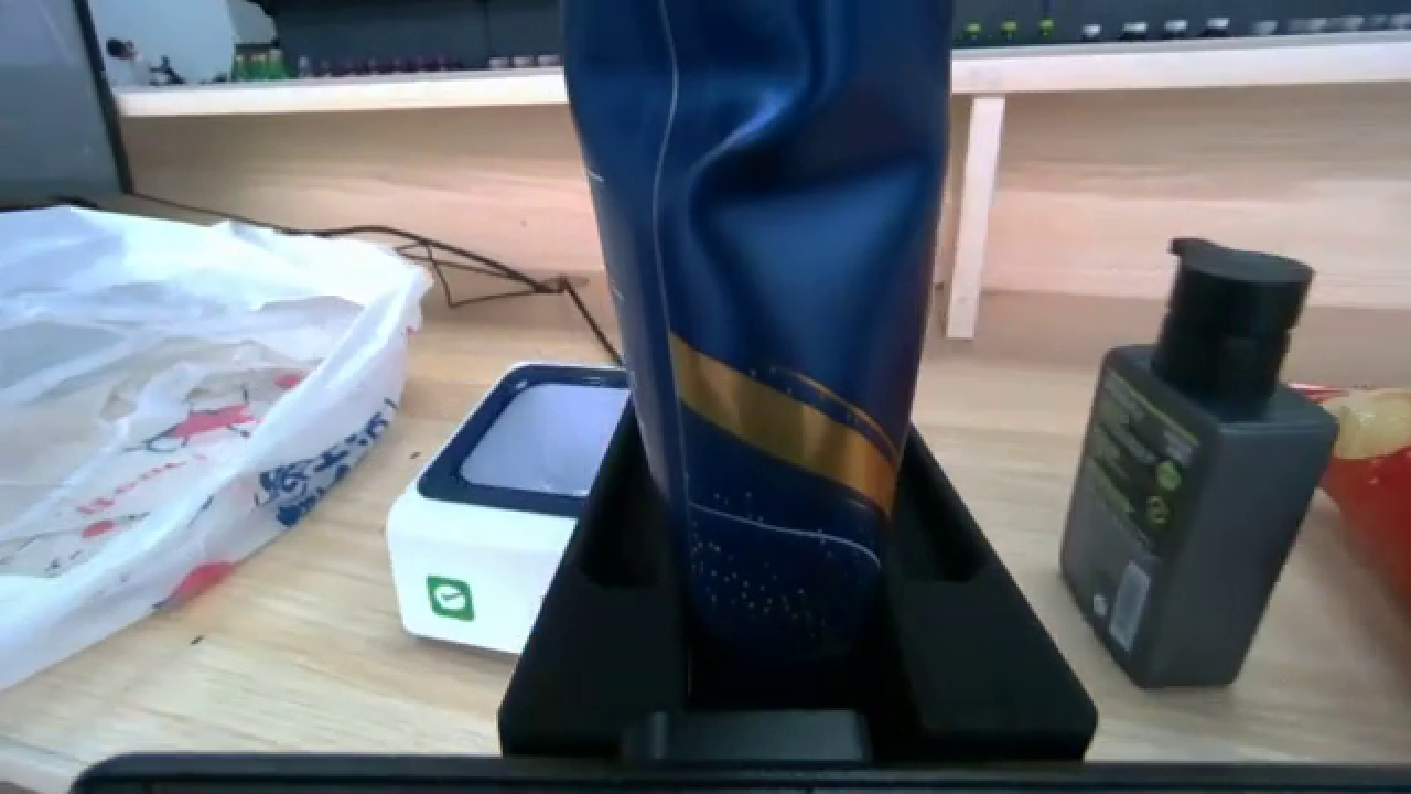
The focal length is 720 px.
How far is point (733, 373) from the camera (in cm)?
6.2
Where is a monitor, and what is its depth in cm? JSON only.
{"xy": [60, 144], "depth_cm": 59.9}
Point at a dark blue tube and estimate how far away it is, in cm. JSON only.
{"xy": [761, 102], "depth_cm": 5.3}
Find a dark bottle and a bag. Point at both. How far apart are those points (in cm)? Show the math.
Dark bottle: pixel (1207, 444), depth ≈ 19.7 cm
Bag: pixel (203, 342), depth ≈ 47.6 cm
Offset in the image plane ≈ 47.1 cm
Depth offset = 47.6 − 19.7 = 27.9 cm
Total distance = √(offset in the image plane² + depth offset²) = √(47.1² + 27.9²) = 54.7 cm
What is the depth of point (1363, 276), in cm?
48.4
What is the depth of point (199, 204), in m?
0.745
